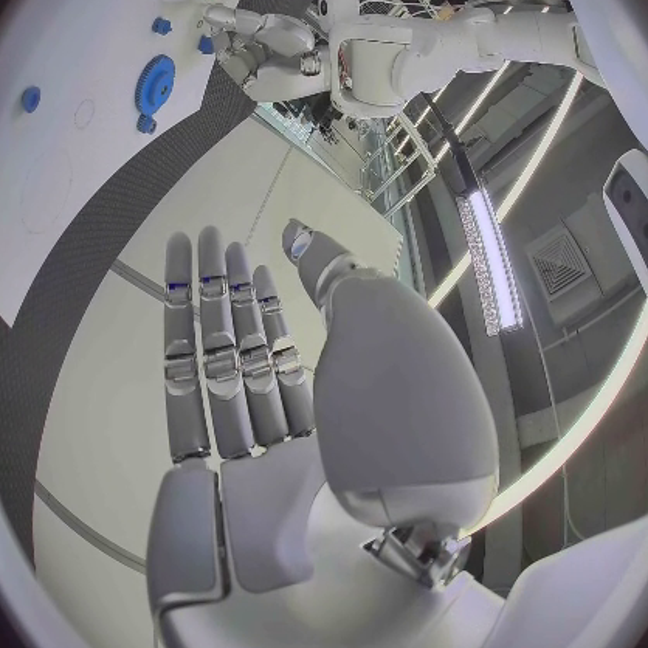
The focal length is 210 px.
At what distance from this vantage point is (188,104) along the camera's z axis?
0.220 meters

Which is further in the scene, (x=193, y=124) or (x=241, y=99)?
(x=241, y=99)

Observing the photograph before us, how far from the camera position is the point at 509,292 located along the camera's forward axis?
1.477ft

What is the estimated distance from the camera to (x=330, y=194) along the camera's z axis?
4.257 ft

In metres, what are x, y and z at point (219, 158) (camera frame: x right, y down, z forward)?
(-0.646, -0.800, 1.038)

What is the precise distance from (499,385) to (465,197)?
1.897 metres

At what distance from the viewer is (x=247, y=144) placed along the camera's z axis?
1069mm

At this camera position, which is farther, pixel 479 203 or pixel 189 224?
pixel 189 224

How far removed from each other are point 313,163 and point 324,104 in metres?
0.657

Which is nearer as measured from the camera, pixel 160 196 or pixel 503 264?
pixel 160 196

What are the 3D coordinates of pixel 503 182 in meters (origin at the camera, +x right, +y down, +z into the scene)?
(2.421, -1.508, 1.954)

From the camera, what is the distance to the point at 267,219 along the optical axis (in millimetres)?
1215

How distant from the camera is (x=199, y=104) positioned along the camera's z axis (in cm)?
24.8

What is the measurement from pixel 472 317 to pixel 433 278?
0.670 m

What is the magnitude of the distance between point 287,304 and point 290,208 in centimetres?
49.5

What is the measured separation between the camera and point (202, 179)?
1.035 meters

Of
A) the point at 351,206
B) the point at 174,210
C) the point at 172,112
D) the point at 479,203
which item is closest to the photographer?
the point at 172,112

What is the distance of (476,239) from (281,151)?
3.851ft

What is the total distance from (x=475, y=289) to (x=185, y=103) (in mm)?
2568

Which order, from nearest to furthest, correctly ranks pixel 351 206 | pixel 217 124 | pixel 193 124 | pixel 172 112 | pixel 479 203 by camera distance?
pixel 172 112 < pixel 193 124 < pixel 217 124 < pixel 479 203 < pixel 351 206

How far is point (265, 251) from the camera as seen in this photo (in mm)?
1251

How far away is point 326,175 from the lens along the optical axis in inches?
49.20

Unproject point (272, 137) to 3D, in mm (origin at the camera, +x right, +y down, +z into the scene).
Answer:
(-333, -939, 1100)
